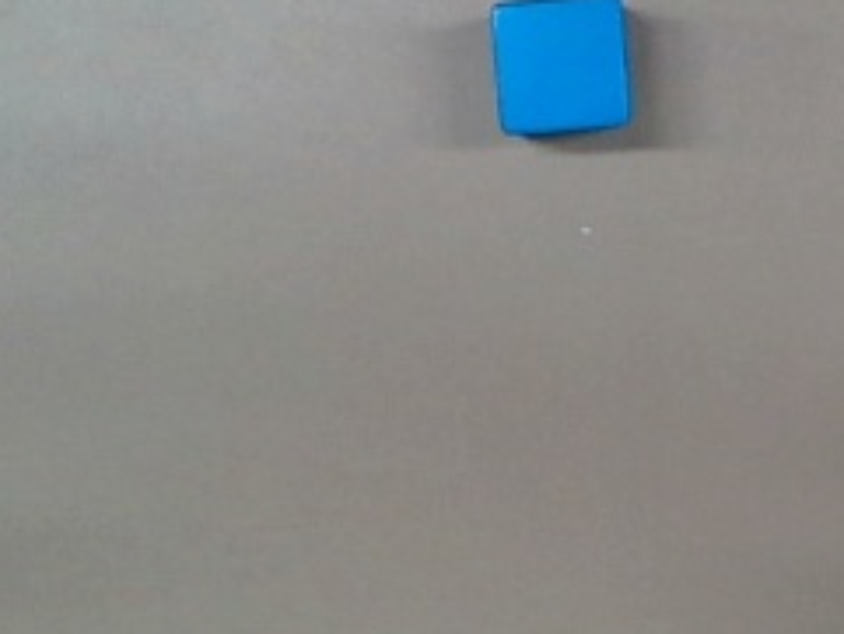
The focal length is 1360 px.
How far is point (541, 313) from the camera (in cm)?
56.8
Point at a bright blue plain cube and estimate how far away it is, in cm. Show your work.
Location: (562, 47)
Endpoints: (495, 71), (627, 60)
Size in the image = sqrt((627 - 495)**2 + (71 - 60)**2) = 132 px
Actual size ~ 5.0 cm
Distance from the camera = focal length * actual size / size in the image = 1360 * 5.0 / 132 = 51.5 cm
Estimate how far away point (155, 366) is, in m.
0.575
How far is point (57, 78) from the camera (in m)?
0.566
